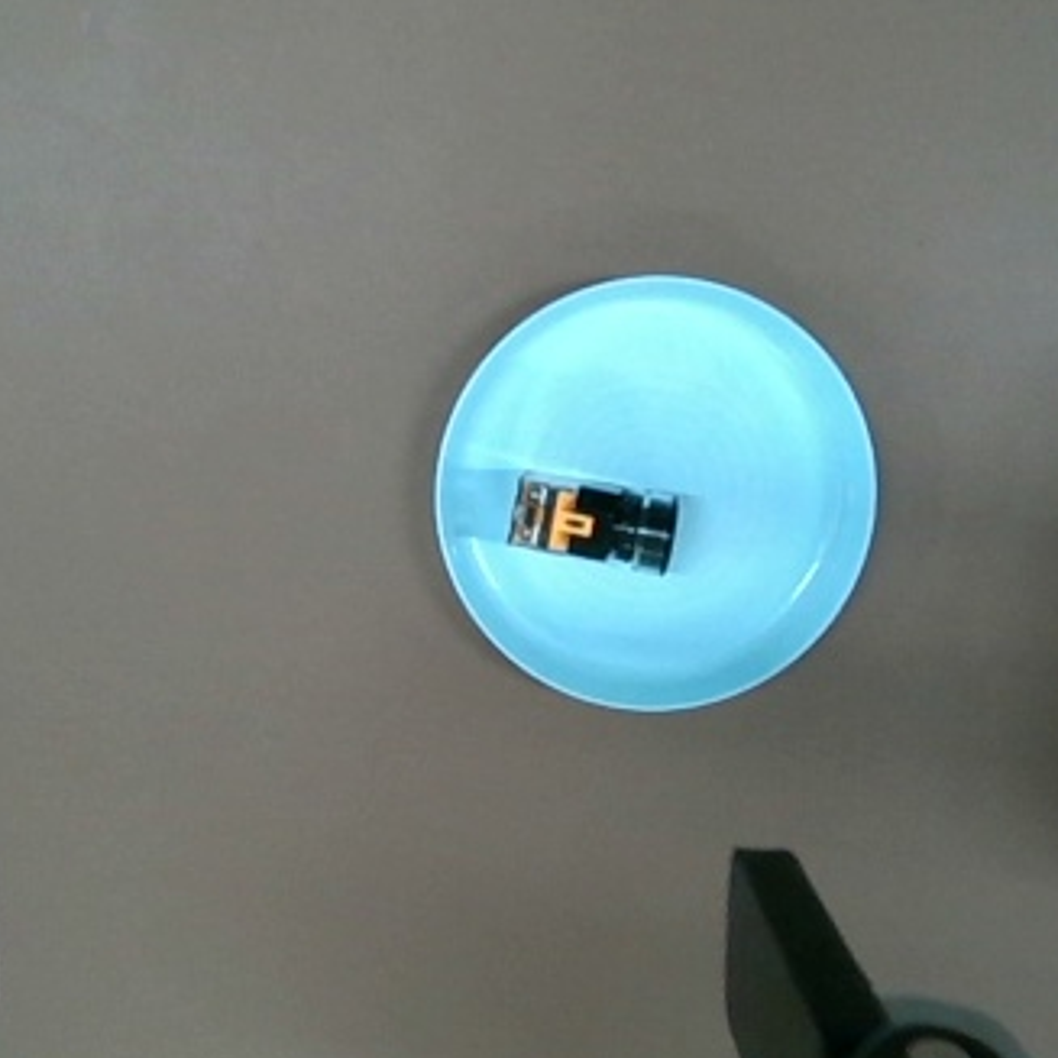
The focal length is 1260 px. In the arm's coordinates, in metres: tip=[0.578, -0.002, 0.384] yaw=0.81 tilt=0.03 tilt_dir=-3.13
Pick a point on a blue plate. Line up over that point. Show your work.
Blue plate: at (681, 389)
Spot straight below the gripper: (432, 523)
Error right in the picture ~ 0.108 m
Error up in the picture ~ 0.057 m
Picture right, in the arm's axes = (cos(yaw), sin(yaw)) = (cos(0.81), sin(0.81)) = (0.689, 0.724)
Picture up, in the arm's axes = (-sin(yaw), cos(yaw)) = (-0.724, 0.689)
Move = error right * picture right + error up * picture up = 0.108 * (0.689, 0.724) + 0.057 * (-0.724, 0.689) = (0.033, 0.117) m
New position = tip + move = (0.578, -0.002) + (0.033, 0.117) = (0.611, 0.115) m
Length of the move = sqrt(0.033**2 + 0.117**2) = 0.122 m
Lined up to begin with (within 0.02 m)? 0.122 >= 0.02, so no
